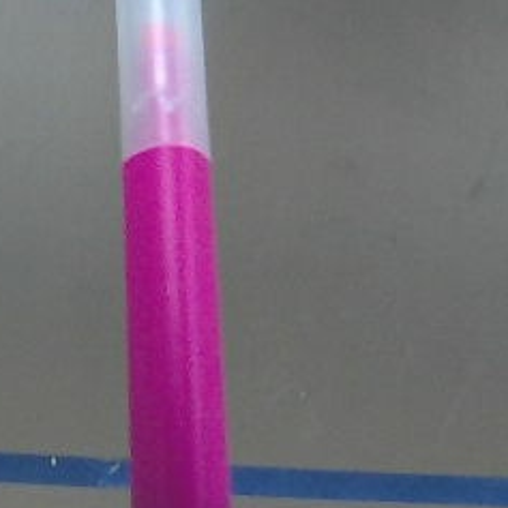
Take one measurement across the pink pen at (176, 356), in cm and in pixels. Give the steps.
Actual size: about 1.5 cm
Opposite edges: (129, 359), (221, 355)
Apparent size = sqrt((221 - 129)^2 + (359 - 355)^2) = 92 px
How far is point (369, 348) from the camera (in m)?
0.354
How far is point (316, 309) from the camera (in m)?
0.356
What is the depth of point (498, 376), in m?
0.356
